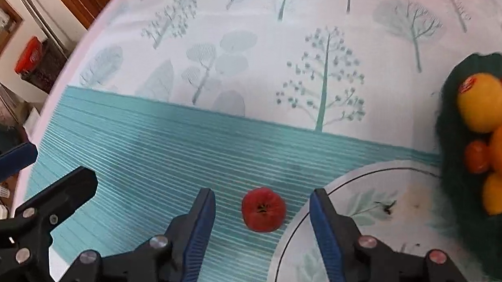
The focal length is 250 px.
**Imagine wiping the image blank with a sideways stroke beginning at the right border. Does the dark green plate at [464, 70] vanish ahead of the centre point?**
yes

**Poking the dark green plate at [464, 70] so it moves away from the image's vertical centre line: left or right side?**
left

